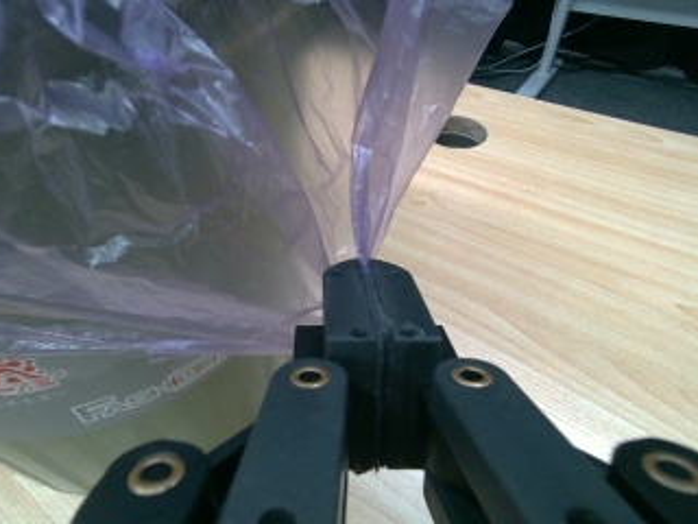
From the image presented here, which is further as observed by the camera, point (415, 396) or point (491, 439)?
point (415, 396)

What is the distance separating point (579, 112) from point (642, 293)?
0.201m

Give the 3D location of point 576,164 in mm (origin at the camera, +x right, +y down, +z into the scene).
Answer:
(166, -71, 355)

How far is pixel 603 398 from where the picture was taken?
226mm

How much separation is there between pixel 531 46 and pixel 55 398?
2100mm

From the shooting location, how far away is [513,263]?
28.6 cm

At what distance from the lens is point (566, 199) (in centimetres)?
32.7

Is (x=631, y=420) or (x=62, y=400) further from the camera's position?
(x=631, y=420)

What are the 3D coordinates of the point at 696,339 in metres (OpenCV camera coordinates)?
(0.176, 0.039, 0.250)

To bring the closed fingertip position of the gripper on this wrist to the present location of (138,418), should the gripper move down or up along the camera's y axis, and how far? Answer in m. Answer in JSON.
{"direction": "down", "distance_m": 0.041}

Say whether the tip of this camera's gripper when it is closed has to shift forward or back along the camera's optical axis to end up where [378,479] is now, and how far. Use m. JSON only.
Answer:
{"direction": "forward", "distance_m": 0.086}

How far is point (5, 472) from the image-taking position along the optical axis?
196mm

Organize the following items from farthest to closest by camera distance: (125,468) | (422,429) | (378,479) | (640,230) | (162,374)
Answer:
(640,230), (378,479), (162,374), (422,429), (125,468)

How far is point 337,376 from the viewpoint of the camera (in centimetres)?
7.2

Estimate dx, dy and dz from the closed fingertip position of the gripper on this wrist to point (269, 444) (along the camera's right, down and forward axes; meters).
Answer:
(-0.012, 0.016, -0.055)

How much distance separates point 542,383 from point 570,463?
191 millimetres

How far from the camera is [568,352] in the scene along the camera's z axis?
24.3 cm

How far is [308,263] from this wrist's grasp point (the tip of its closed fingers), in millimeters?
45

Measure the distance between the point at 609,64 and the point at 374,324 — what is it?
2187 mm

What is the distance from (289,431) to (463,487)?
2.8 cm

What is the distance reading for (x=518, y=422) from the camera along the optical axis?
0.206 feet

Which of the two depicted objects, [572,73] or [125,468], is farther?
[572,73]

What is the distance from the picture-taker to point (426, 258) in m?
0.288

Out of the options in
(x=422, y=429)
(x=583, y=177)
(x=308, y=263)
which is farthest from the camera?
(x=583, y=177)

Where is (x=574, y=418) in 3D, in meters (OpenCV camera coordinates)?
(0.102, 0.071, 0.219)

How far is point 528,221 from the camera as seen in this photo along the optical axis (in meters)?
0.312

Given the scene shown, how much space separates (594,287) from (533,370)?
0.236ft
